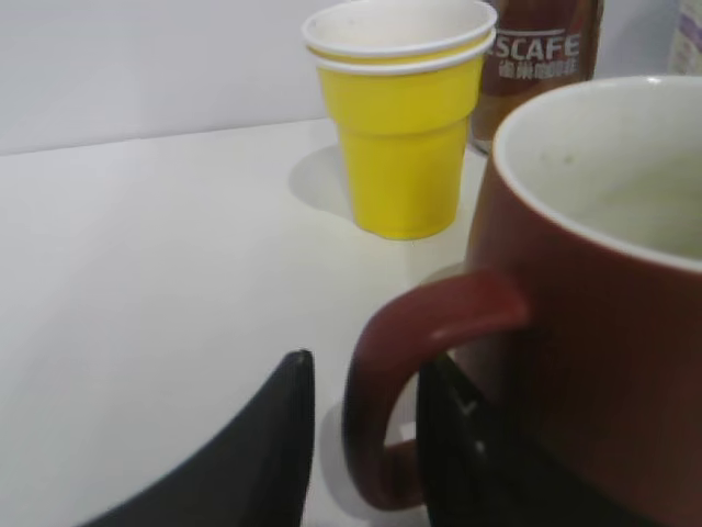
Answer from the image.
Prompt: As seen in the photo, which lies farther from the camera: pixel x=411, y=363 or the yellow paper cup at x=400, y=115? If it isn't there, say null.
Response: yellow paper cup at x=400, y=115

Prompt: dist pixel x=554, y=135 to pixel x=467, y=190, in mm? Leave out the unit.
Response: 118

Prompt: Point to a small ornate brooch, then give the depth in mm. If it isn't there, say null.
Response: null

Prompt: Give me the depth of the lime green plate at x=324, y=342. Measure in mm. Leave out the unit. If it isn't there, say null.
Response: null

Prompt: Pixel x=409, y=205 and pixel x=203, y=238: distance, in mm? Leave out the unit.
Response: 95

